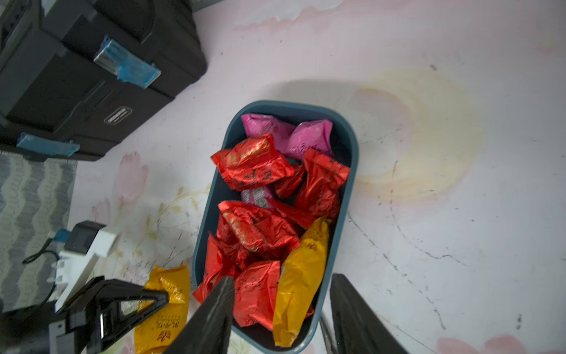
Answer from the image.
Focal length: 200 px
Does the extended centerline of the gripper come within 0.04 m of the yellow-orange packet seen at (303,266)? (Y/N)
N
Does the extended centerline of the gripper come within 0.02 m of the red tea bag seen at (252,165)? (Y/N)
N
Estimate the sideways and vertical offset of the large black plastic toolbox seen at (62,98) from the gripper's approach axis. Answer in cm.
35 cm left, then 5 cm up
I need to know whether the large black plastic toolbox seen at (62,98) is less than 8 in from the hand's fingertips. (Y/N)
N
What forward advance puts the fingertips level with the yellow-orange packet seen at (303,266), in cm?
6 cm
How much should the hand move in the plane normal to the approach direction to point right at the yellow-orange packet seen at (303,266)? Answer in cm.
2 cm right, then 6 cm down
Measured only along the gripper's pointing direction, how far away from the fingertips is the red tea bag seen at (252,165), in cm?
15 cm
